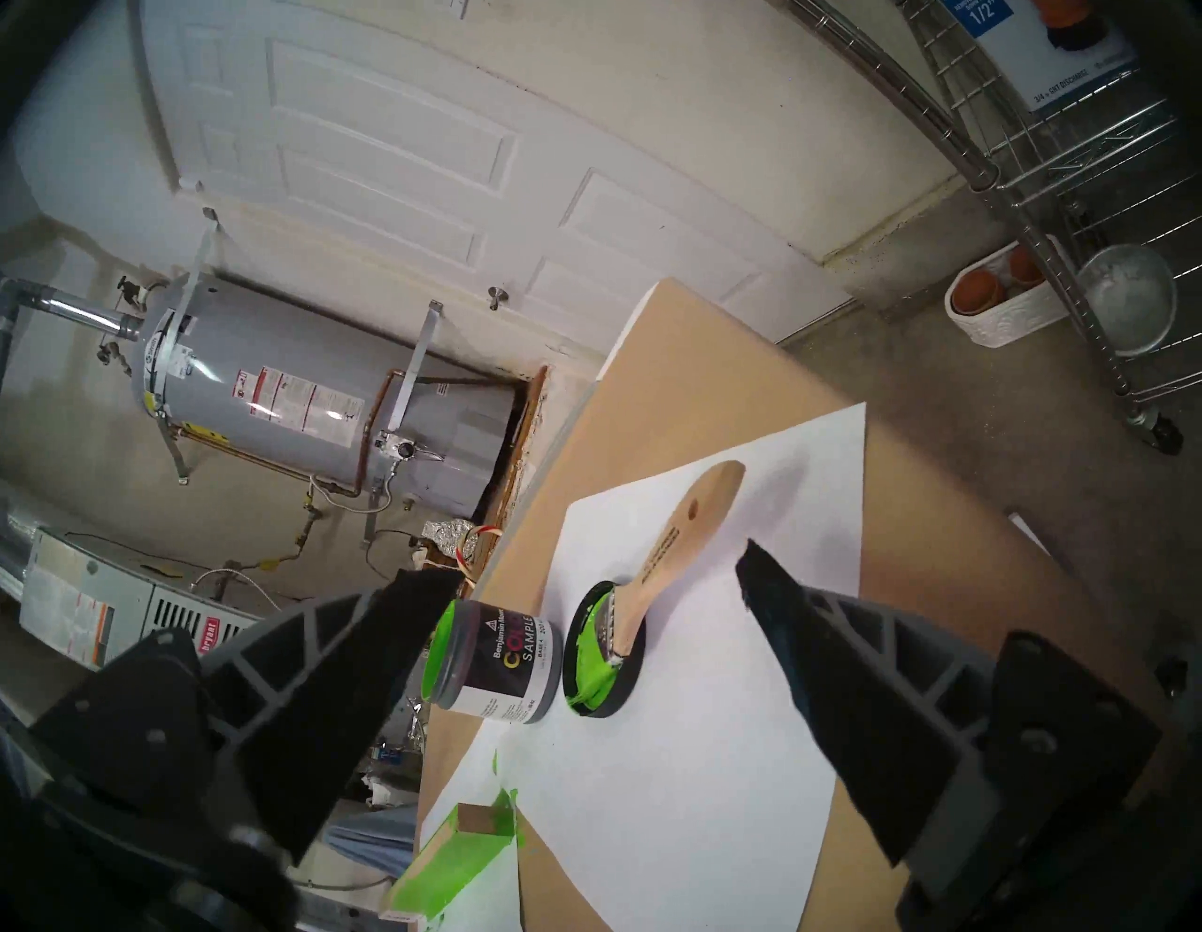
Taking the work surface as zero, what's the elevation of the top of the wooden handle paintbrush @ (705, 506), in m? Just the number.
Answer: 0.043
